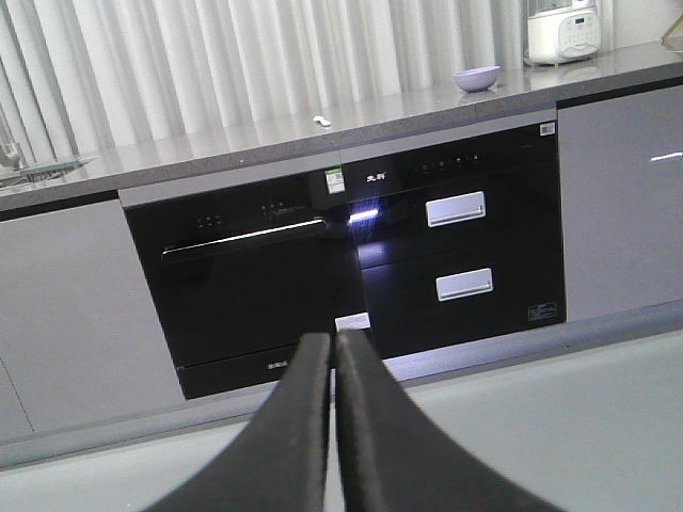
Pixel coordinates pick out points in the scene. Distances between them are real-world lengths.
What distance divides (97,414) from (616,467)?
1412 mm

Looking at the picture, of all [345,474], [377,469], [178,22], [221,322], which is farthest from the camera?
[178,22]

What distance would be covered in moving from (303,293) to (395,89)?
3.110 ft

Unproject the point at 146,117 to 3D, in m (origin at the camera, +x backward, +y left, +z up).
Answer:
(-2.008, 0.685, 0.443)

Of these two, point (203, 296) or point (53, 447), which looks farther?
point (53, 447)

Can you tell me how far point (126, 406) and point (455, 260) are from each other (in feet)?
3.53

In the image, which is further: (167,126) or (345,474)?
(167,126)

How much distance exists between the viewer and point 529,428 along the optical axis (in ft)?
4.66

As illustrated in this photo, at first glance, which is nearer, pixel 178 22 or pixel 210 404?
pixel 210 404

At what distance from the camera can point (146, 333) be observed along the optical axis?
1.53m

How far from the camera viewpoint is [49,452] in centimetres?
164.7

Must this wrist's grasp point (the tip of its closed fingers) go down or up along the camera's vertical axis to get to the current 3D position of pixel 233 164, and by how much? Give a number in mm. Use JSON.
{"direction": "up", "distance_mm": 217}

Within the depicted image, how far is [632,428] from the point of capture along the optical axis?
1.35 metres

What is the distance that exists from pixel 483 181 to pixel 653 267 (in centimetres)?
61.7

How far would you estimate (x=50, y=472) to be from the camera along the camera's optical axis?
160.6cm

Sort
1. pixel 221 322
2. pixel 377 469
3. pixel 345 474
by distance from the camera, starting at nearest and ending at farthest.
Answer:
pixel 377 469 → pixel 345 474 → pixel 221 322

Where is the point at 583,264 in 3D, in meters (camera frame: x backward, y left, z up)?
(-1.586, -0.755, -0.085)

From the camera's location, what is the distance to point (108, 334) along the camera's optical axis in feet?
4.99

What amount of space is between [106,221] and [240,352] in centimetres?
53.6

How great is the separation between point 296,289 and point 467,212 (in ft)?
1.73

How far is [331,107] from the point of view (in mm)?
2014

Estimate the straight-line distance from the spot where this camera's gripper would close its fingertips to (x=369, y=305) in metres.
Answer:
1.48

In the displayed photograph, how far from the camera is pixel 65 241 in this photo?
1.42 metres

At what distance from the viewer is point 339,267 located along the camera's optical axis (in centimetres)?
152.1

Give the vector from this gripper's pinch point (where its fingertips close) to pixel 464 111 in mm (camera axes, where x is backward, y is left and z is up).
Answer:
(-1280, -358, 357)

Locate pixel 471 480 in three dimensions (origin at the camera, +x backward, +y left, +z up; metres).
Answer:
(-0.065, -0.017, -0.030)

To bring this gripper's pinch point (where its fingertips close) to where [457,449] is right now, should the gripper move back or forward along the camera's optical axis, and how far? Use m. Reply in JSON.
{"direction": "back", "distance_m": 0.048}
